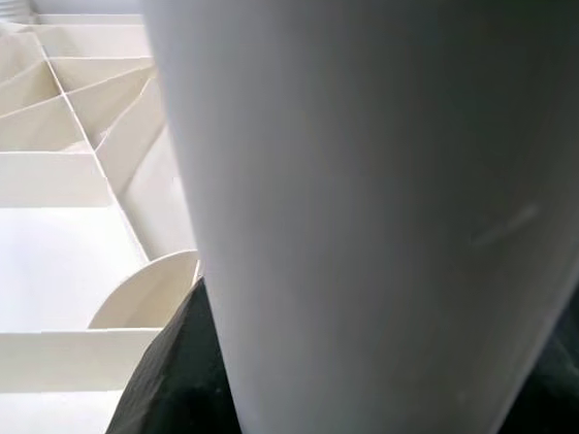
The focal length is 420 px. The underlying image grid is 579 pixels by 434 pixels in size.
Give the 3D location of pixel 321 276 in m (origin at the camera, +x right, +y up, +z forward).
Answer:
(0.004, -0.008, 0.052)

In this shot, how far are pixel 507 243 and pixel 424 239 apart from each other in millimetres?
11

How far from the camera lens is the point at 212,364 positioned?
60 millimetres

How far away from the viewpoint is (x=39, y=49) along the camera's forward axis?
1.540ft

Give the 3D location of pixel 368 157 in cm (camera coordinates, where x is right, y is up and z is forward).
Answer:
(0.8, 0.6, 4.4)

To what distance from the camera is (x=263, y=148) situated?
4.8 centimetres

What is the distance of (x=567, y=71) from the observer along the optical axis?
4.0cm

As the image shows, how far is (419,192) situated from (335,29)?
1.9 cm

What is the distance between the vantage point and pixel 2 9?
0.453m

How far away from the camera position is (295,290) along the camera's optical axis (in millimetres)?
54

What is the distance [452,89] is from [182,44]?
32 mm

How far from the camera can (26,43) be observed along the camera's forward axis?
468 millimetres

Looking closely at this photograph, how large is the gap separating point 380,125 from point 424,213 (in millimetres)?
11

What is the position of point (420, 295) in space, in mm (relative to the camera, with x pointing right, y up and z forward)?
(16, -10, 50)

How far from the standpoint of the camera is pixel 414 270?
49 millimetres

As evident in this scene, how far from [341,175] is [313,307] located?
19mm

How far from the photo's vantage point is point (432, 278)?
0.049 m
